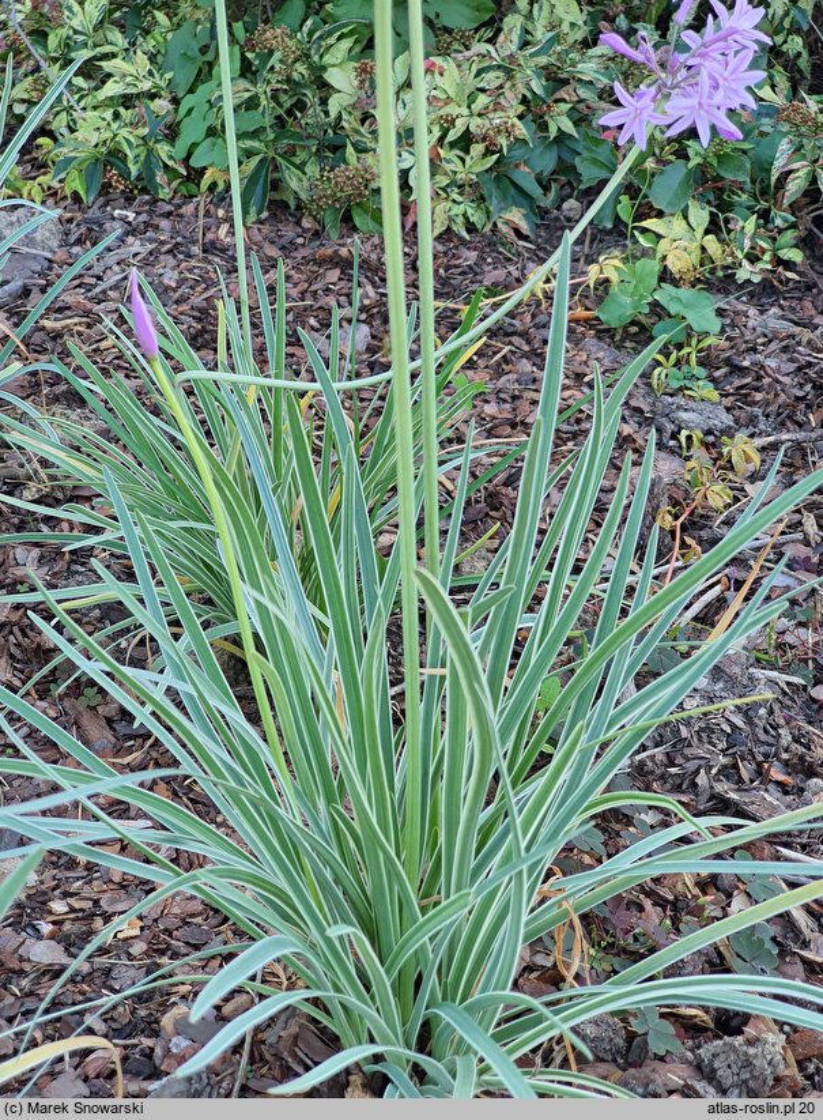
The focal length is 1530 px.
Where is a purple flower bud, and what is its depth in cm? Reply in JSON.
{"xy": [143, 321], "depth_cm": 58.7}
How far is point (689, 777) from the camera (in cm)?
89.7
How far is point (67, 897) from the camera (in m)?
0.827
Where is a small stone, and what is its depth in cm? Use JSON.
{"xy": [743, 1064], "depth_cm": 71.7}
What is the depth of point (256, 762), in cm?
70.7
